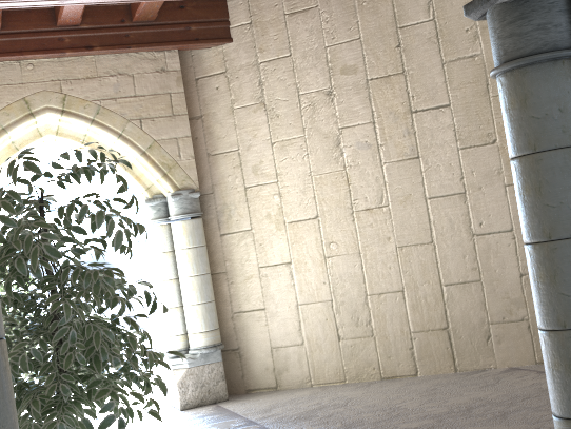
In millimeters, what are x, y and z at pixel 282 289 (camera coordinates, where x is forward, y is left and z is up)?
(7772, 17, -619)

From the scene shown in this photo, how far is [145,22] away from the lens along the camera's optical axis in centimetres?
769

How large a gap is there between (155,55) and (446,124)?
2.50 meters

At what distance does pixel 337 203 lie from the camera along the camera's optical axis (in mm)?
7519

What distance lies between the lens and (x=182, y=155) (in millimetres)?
7831

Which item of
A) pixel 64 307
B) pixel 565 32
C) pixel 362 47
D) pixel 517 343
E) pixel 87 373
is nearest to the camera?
pixel 565 32

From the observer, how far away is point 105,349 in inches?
121

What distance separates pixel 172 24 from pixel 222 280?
7.13ft

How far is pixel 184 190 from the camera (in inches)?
306

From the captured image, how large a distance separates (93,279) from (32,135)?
486 centimetres

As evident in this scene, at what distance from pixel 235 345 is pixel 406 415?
8.18 ft

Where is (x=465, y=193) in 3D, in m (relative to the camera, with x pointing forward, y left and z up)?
(7.04, -1.37, 0.16)

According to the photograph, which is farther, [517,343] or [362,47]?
[362,47]

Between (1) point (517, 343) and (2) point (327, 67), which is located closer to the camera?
(1) point (517, 343)

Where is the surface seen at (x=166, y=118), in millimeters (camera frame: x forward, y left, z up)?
(7818, 970, 792)

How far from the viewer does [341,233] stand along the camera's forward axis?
7512 millimetres

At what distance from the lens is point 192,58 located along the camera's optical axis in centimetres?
808

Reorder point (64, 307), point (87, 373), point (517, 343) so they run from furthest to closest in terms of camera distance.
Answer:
point (517, 343), point (87, 373), point (64, 307)

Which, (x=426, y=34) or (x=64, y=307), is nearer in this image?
(x=64, y=307)

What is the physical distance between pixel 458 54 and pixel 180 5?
2362 millimetres

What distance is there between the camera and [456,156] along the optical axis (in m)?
7.06

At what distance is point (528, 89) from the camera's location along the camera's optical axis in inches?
93.4

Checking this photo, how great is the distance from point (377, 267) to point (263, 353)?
1.27m
